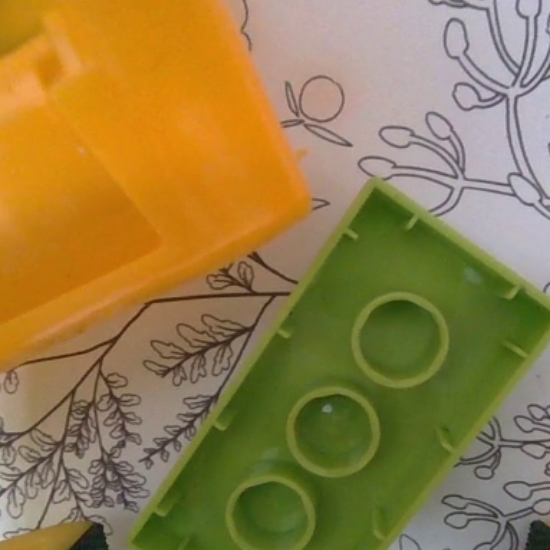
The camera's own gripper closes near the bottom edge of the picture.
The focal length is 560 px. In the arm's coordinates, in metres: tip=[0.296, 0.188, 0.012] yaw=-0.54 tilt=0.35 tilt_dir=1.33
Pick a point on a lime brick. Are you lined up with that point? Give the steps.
Lime brick: at (346, 418)
Where the gripper would land: (321, 544)
Error right in the picture ≈ 0.004 m
Error up in the picture ≈ 0.024 m
Picture right, in the arm's axes = (cos(yaw), sin(yaw)) = (cos(-0.54), sin(-0.54)) = (0.858, -0.514)
Picture up, in the arm's axes = (-sin(yaw), cos(yaw)) = (0.514, 0.858)
Move = error right × picture right + error up × picture up = 0.004 × (0.858, -0.514) + 0.024 × (0.514, 0.858) = (0.016, 0.019) m
New position = tip + move = (0.296, 0.188) + (0.016, 0.019) = (0.312, 0.207) m
Length of the move = √(0.016² + 0.019²) = 0.025 m
Lined up (within 0.02 m)? 0.025 ≥ 0.02, so no
